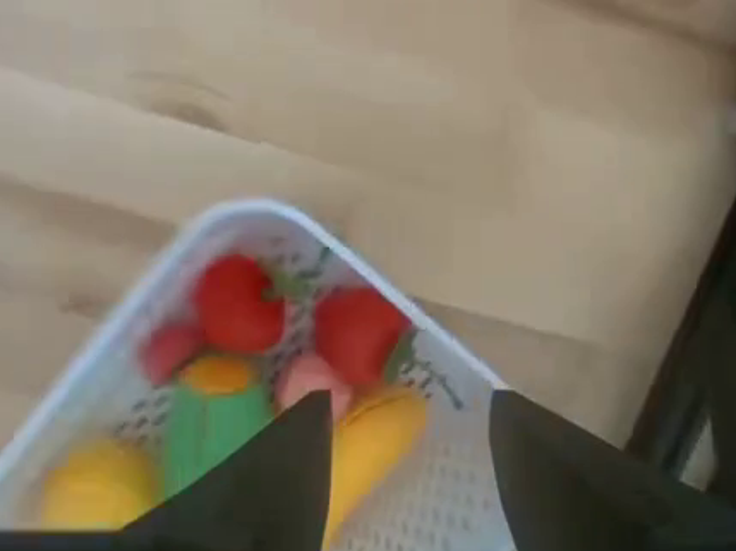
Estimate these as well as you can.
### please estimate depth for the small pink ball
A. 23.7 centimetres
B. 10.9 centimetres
A

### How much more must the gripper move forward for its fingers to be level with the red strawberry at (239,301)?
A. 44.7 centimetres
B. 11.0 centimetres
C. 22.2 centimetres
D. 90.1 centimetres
B

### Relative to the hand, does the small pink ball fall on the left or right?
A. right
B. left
B

